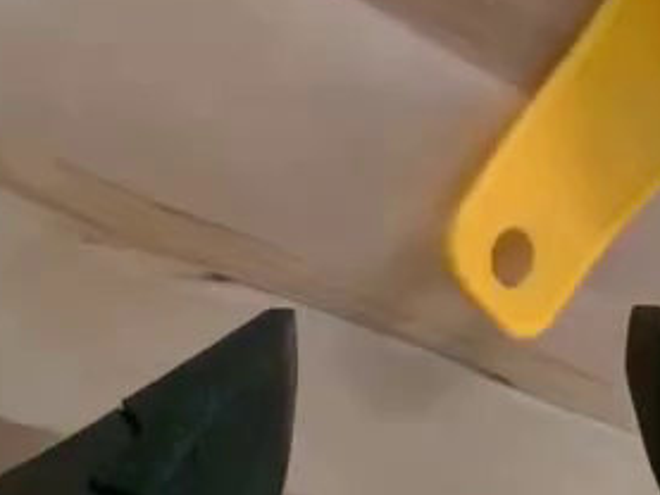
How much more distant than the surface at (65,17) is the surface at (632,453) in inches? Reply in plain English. Just about 2.0 in.
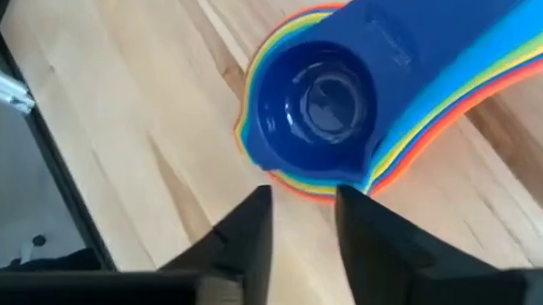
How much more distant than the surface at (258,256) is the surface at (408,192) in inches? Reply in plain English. Just about 4.5 in.
